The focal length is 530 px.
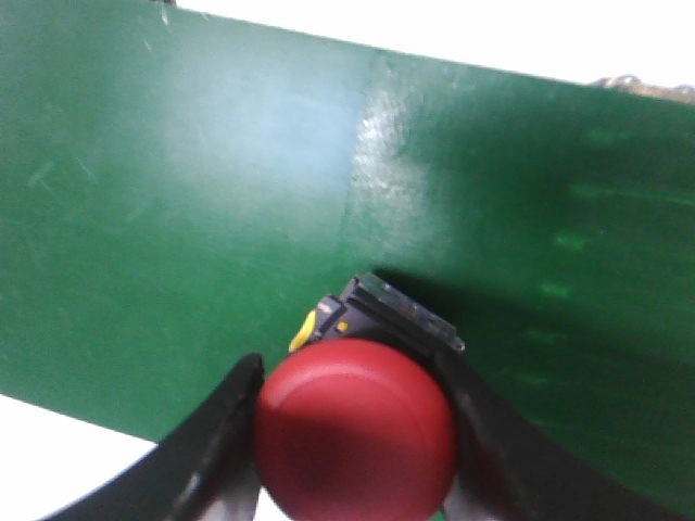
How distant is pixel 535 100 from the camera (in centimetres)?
15.1

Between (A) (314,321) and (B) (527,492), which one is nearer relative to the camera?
(B) (527,492)

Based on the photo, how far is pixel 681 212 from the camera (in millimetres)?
150

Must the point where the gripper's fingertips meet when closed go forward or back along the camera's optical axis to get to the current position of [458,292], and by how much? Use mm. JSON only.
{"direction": "forward", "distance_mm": 48}

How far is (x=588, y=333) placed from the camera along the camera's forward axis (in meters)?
0.16

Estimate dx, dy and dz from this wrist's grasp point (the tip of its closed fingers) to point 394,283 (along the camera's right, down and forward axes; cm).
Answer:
(1.3, -2.1, 5.1)

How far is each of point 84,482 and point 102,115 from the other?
16.7 cm

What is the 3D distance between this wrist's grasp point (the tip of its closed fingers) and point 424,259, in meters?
0.06

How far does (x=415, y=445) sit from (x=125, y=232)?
13.4 cm

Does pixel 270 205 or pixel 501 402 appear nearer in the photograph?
pixel 501 402

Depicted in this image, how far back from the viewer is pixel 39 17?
172 millimetres

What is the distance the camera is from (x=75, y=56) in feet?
0.57

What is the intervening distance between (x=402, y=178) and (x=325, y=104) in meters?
0.03

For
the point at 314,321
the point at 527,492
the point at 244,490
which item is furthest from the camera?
the point at 314,321

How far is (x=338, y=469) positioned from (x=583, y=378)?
109 millimetres

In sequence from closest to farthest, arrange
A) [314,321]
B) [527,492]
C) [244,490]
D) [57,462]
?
1. [527,492]
2. [244,490]
3. [314,321]
4. [57,462]

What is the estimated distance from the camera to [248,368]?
10.3 centimetres

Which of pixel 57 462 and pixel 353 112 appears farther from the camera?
pixel 57 462

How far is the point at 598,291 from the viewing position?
0.16 meters

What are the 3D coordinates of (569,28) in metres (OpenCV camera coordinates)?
(0.064, -0.062, 0.153)

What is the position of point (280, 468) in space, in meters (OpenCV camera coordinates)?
(-0.010, 0.035, 0.085)

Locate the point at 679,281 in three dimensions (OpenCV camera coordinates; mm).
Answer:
(95, 10, 153)

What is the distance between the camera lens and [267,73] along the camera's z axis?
163mm

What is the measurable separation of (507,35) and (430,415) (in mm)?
117

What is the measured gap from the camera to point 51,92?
177 millimetres

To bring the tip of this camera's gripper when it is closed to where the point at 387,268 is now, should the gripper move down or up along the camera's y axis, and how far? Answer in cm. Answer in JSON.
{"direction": "up", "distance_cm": 2.5}
